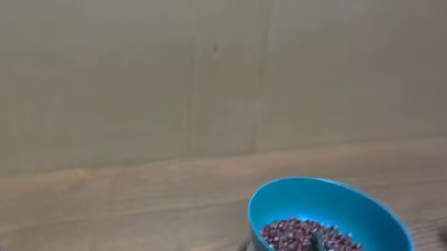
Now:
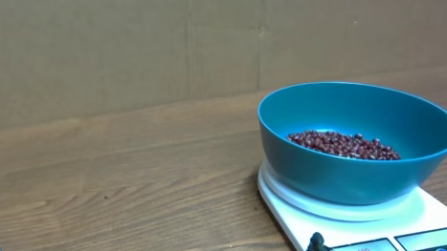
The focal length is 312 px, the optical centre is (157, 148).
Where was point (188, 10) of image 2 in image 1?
[192, 81]
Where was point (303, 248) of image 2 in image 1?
out of view
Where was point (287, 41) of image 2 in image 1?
[280, 112]
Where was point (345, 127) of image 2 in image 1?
[323, 218]
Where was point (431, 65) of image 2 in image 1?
[408, 138]
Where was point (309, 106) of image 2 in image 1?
[294, 196]
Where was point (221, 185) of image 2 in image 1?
out of view
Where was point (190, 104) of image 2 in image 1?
[189, 163]
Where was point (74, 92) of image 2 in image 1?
[82, 145]
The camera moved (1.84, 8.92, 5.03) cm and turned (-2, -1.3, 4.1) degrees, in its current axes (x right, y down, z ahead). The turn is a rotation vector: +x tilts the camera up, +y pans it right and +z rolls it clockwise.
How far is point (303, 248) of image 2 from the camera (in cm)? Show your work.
In image 1: out of view, so can't triangulate
Estimated depth ≈ 26.9 cm
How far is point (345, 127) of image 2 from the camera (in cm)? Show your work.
In image 1: (323, 218)
Lens distortion: small
Without the rotation = (323, 218) rotated by (2, 1.3, -4.1) degrees = (335, 195)
Disparity in y = 195 − 127 = 68 px
Pixels from centre = 195 − 148 = 47 px
Depth = (focal length × move down − pixels from centre × move ahead) ÷ disparity = (312 × 8.92 − 47 × 5.03) ÷ 68 = (2783.04 − 236.41) ÷ 68 = 2546.63 ÷ 68 = 37.5 cm
